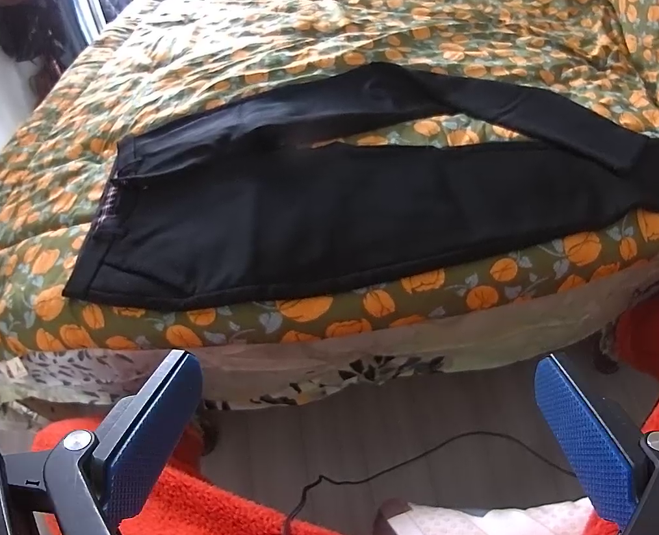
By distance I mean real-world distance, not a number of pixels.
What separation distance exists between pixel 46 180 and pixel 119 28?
0.93m

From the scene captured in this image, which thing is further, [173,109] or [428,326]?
[173,109]

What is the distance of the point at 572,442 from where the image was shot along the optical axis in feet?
0.27

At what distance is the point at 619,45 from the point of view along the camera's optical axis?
638mm

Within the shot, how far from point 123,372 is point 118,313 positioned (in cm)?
11.6

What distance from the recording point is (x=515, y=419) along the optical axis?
707mm

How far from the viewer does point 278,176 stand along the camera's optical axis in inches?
18.65

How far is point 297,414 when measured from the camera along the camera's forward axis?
77.3 cm

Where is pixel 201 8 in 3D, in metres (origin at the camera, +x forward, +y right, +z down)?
(1.105, -0.458, -0.864)

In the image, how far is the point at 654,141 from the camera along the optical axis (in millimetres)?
433

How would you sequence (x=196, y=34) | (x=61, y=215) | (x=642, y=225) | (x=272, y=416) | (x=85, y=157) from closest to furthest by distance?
(x=642, y=225) → (x=61, y=215) → (x=85, y=157) → (x=272, y=416) → (x=196, y=34)

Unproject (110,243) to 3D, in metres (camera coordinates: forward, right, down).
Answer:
(0.444, -0.274, -0.025)

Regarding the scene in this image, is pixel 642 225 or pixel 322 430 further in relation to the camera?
pixel 322 430

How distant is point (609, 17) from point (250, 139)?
95.5 cm

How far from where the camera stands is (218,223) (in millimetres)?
441

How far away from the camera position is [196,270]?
15.99 inches

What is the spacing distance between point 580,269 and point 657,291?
307 millimetres
